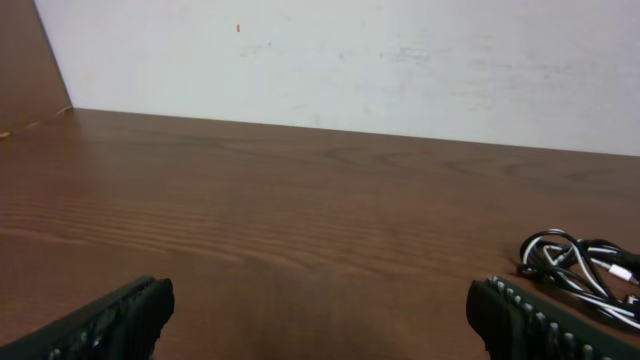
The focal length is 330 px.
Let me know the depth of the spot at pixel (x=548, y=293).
~307 mm

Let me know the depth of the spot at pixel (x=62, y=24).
~552 mm

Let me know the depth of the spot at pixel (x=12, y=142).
~501 mm

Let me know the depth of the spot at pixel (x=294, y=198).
~416 mm

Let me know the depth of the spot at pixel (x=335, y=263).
~326 mm

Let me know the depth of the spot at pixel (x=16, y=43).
~527 mm

